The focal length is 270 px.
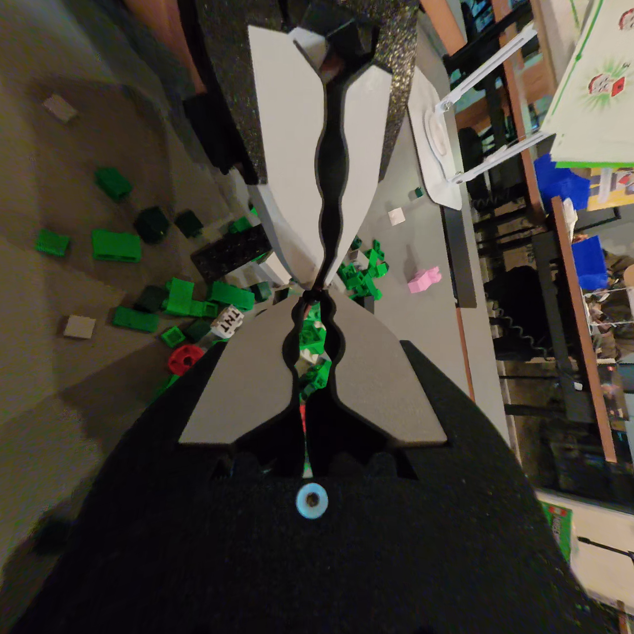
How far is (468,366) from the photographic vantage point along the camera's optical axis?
0.410 meters

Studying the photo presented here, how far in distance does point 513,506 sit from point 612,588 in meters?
4.799

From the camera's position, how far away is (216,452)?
0.062 meters

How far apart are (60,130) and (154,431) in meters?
0.132

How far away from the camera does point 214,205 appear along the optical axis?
153mm

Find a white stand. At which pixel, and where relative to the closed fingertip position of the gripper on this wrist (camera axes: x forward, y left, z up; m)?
[437, 137], offset (0.284, -0.195, 0.279)

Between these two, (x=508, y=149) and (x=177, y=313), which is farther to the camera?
(x=508, y=149)

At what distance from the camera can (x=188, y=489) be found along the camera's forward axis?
0.055 metres

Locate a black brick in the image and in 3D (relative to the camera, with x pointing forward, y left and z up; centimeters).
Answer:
(233, 252), at (14.8, 4.6, 3.6)

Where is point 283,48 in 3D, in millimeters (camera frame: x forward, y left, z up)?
(82, 10, 83)

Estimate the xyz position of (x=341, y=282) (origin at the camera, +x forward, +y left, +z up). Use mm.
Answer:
(212, -20, 27)

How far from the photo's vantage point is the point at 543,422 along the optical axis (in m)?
3.276

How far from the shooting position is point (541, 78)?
1.959 m

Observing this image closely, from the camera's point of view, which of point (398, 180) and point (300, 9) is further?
point (398, 180)

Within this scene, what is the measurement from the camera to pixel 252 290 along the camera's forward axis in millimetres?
161

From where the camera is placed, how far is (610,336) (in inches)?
55.70

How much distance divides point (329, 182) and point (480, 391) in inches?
17.54

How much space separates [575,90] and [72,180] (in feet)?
1.398

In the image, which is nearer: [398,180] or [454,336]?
[398,180]
